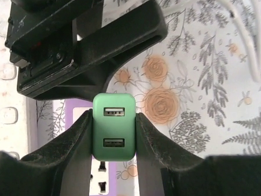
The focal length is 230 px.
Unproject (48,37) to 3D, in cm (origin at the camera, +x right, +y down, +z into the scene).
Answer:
(-5.3, -3.9, 14.2)

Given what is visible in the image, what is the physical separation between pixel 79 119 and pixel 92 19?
12.4 cm

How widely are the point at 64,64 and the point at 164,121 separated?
0.159m

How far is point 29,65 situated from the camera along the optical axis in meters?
0.142

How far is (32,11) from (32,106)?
0.120 meters

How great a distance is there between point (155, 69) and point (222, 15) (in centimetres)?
10.7

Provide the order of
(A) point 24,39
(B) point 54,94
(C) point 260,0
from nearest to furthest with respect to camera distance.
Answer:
1. (A) point 24,39
2. (B) point 54,94
3. (C) point 260,0

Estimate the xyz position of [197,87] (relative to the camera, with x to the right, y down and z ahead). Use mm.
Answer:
(77, -13, 267)

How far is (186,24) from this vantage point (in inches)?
10.53

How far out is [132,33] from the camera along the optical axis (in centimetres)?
11.6

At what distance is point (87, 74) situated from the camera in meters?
0.163

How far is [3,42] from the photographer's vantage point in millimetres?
209

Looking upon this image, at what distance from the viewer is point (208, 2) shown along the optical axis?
272 mm

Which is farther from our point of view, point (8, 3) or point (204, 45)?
point (204, 45)

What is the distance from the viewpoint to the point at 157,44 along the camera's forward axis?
0.262 m

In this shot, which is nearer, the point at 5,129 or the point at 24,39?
the point at 24,39

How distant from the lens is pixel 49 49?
138 mm
